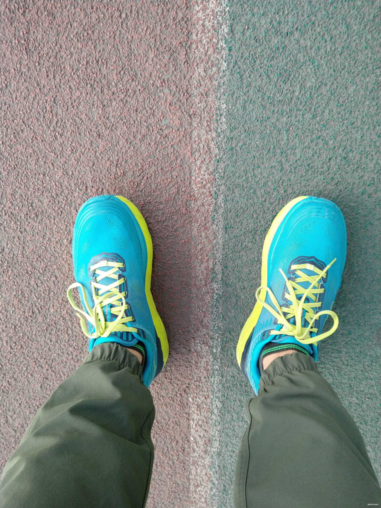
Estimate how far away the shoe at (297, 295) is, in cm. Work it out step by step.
Edges: (308, 196), (256, 394)
True size across the line of sight ~ 29.4 cm
Size in pixels = sqrt((308 - 256)**2 + (394 - 196)**2) = 205 px
Focal length ~ 400 px
Depth = focal length * true size / size in pixels = 400 * 29.4 / 205 = 57.4 cm
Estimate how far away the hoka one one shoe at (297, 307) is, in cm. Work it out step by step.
Edges: (309, 196), (256, 394)
True size across the line of sight ~ 29.4 cm
Size in pixels = sqrt((309 - 256)**2 + (394 - 196)**2) = 205 px
Depth = focal length * true size / size in pixels = 400 * 29.4 / 205 = 57.4 cm
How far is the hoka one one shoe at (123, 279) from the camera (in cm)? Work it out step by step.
Edges: (116, 195), (146, 386)
True size across the line of sight ~ 28.1 cm
Size in pixels = sqrt((146 - 116)**2 + (386 - 195)**2) = 193 px
Depth = focal length * true size / size in pixels = 400 * 28.1 / 193 = 58.2 cm
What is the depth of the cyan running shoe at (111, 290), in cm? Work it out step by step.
Edges: (116, 195), (146, 386)
True size across the line of sight ~ 28.1 cm
Size in pixels = sqrt((146 - 116)**2 + (386 - 195)**2) = 193 px
Depth = focal length * true size / size in pixels = 400 * 28.1 / 193 = 58.2 cm
